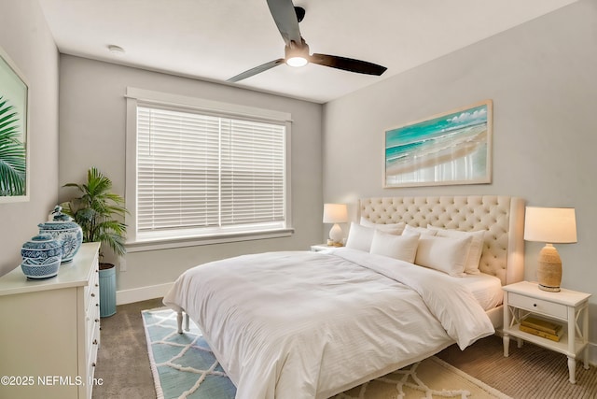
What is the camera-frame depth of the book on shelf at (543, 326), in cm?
241.6
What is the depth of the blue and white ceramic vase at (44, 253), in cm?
155.8
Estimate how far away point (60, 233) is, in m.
1.938
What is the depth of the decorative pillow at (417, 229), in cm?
332.0
